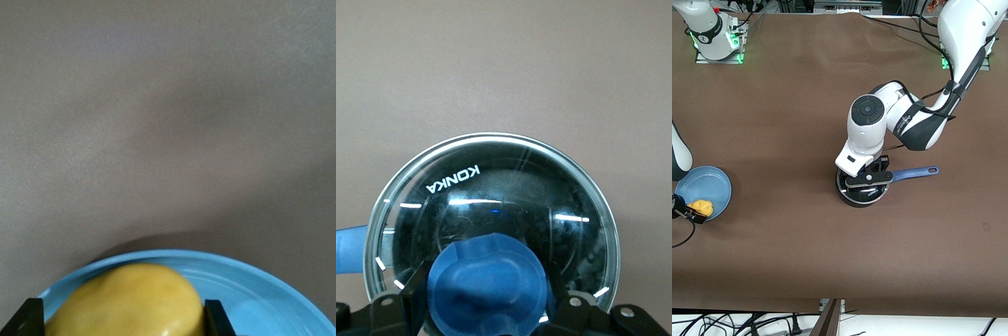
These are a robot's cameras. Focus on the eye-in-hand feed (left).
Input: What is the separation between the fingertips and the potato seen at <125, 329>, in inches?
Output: My estimate: 1.1 inches.
